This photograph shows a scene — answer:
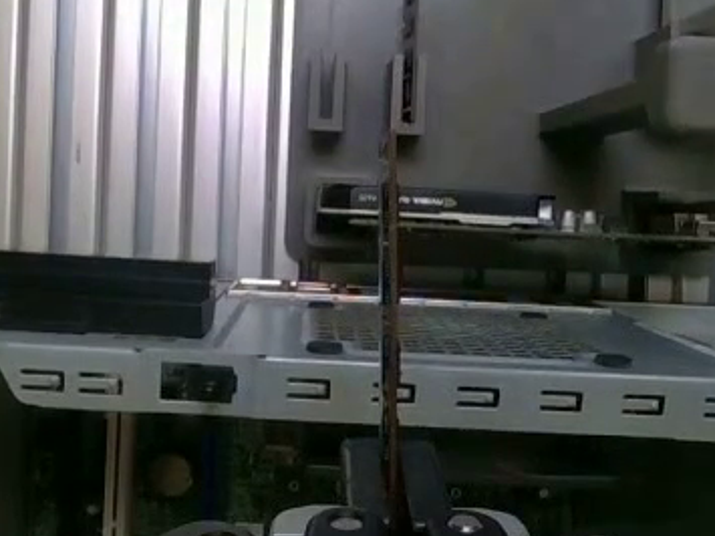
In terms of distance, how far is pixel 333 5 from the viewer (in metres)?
0.360

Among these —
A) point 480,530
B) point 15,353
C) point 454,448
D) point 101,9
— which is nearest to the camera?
point 480,530

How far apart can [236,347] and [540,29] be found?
234 mm

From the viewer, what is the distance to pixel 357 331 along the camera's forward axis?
255 millimetres

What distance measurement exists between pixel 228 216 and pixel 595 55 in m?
0.187

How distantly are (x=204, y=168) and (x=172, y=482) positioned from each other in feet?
0.472

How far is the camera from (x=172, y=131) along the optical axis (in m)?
0.368

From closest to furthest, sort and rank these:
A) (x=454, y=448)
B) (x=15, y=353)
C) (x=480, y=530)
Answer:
(x=480, y=530) < (x=15, y=353) < (x=454, y=448)

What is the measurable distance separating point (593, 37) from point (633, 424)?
0.716 feet

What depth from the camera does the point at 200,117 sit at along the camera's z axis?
0.368 m

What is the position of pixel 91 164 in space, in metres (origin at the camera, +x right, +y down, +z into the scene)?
(-0.125, -0.049, 0.367)

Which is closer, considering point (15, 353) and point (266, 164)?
point (15, 353)

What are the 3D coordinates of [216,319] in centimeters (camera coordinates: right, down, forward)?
(-4.6, 1.6, 25.8)

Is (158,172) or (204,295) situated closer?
(204,295)

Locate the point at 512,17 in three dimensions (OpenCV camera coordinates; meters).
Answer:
(0.072, -0.117, 0.366)

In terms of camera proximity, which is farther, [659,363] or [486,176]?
[486,176]

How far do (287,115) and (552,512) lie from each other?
220 mm

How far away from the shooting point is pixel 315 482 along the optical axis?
36.9 cm

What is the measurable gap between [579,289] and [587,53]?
0.111 meters

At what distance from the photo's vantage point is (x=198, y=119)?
368 mm

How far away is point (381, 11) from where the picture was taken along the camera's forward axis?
0.361m

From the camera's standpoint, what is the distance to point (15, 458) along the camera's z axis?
34.3 cm

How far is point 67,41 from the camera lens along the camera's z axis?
14.23 inches
